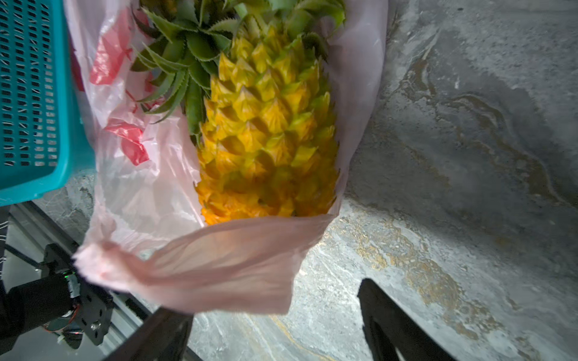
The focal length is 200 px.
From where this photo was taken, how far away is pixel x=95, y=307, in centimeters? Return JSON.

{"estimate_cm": 30.6}

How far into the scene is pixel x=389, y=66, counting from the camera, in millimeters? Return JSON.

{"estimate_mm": 166}

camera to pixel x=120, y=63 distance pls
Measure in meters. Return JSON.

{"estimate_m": 0.141}

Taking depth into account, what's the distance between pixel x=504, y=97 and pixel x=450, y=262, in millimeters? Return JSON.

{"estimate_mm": 114}

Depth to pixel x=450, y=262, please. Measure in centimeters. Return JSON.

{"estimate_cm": 15.0}

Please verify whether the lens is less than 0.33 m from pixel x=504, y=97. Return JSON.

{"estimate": true}

